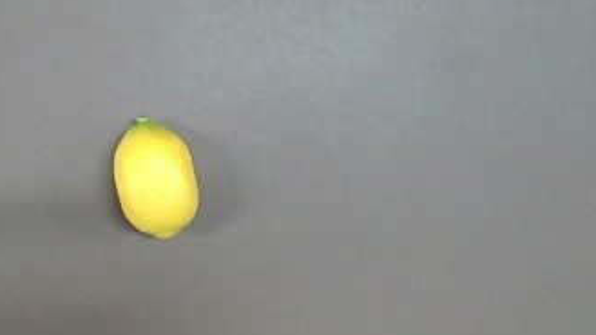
Q: Would cropping away the left half of the photo leave the lemon in it?
A: no
Q: If the image is split into two equal columns numbered 0 and 1 from the left, which holds the lemon, column 1 or column 0?
A: column 0
